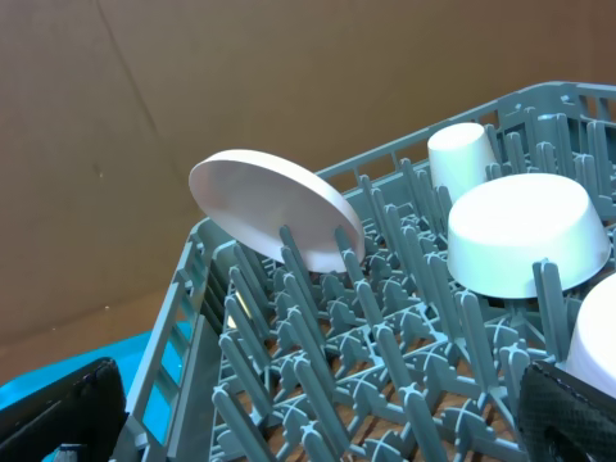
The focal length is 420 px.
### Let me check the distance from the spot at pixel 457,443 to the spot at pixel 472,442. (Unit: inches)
roughly 0.5 inches

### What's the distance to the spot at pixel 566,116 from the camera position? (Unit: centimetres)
roughly 49.4 centimetres

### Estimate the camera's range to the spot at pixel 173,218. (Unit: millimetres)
roughly 622 millimetres

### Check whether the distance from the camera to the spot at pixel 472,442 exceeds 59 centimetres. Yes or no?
no

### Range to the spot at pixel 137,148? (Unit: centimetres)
roughly 57.6 centimetres

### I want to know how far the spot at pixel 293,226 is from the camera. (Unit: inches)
roughly 17.4 inches

